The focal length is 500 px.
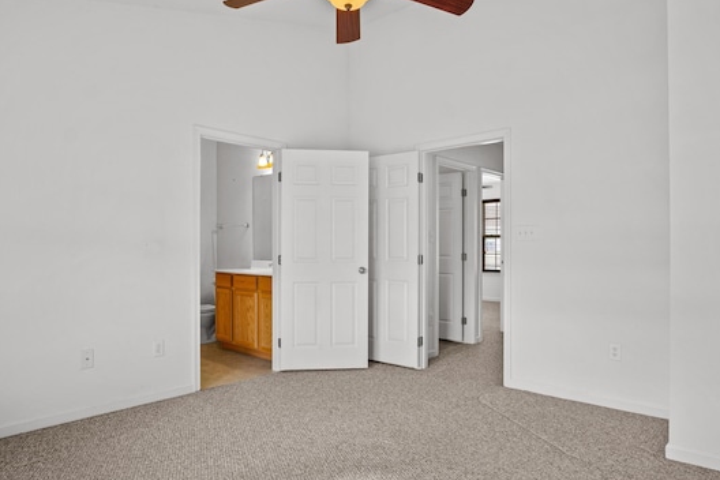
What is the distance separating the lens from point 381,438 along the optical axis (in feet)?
9.52

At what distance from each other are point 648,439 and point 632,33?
8.37ft

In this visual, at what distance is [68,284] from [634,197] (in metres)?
3.77

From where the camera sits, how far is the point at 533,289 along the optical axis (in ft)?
12.6

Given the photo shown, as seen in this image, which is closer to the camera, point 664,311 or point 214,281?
point 664,311

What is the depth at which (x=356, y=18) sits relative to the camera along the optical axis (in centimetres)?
261

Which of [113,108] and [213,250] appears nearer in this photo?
[113,108]

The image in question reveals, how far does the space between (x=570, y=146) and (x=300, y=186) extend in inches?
87.3

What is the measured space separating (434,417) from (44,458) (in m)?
2.24

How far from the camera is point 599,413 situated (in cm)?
335

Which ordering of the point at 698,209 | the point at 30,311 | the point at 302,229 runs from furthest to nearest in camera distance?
the point at 302,229
the point at 30,311
the point at 698,209

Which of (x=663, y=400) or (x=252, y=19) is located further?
(x=252, y=19)

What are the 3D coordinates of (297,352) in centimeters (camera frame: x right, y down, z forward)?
(-56, 100, 447)

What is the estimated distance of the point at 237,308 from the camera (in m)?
5.17

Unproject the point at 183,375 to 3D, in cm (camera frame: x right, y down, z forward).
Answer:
(-136, 105, 385)

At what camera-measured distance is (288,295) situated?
4466 mm

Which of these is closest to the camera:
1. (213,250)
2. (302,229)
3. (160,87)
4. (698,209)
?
(698,209)

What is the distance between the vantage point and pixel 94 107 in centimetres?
339

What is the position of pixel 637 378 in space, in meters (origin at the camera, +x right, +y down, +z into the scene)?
(1.83, 0.92, 3.38)

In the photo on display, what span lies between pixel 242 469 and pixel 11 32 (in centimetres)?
293

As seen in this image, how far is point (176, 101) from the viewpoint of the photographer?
382 centimetres

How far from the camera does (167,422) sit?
126 inches

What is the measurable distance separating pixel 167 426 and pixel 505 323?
2.59 meters
